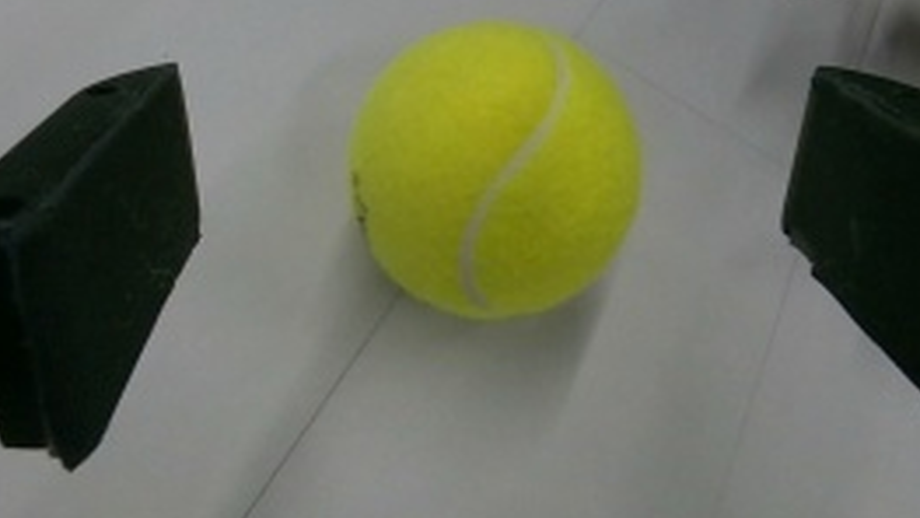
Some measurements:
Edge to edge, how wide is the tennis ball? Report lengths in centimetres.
6.0 centimeters.

